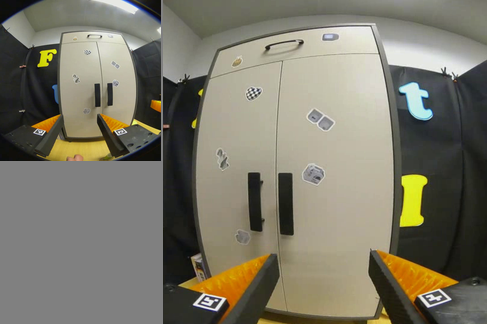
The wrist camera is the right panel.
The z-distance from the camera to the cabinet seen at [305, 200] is 37.1 cm.
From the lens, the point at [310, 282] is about 35.6 cm away.
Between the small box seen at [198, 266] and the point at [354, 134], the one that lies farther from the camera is the small box seen at [198, 266].
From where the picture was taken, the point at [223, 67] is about 47.7 cm away.
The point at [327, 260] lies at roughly 35.7 cm from the camera.
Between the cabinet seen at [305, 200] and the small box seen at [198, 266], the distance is 52.2 cm.
